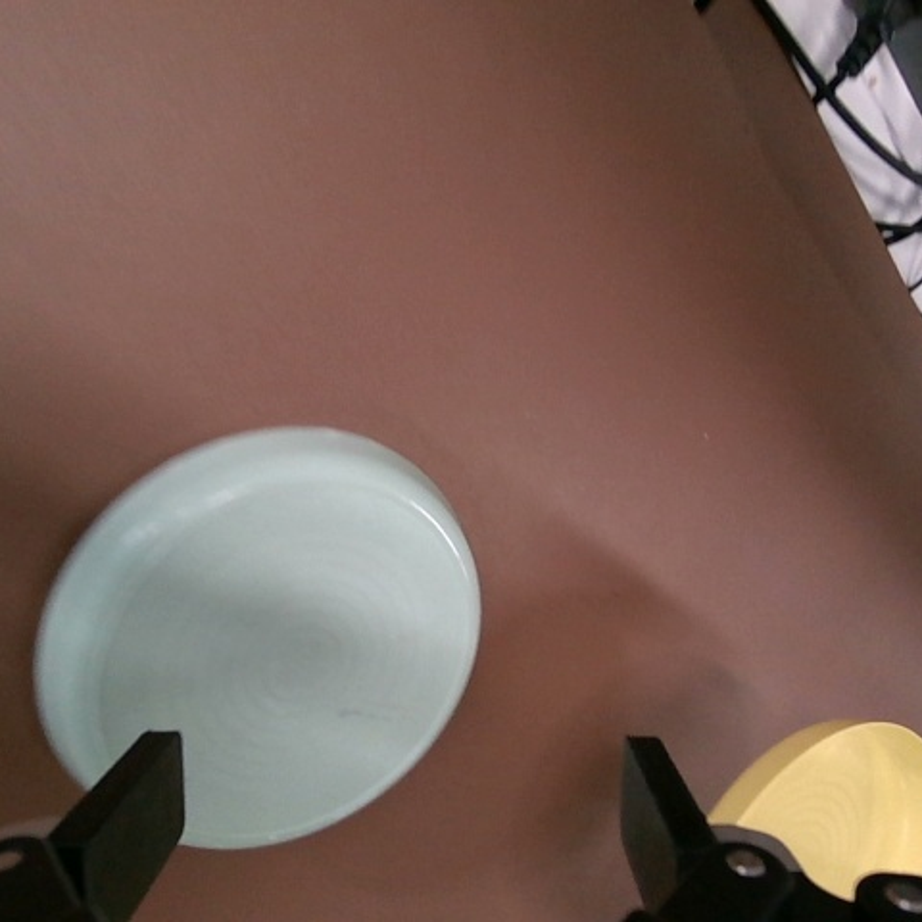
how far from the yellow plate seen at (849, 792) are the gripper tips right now Around 389 millimeters to the yellow plate seen at (849, 792).
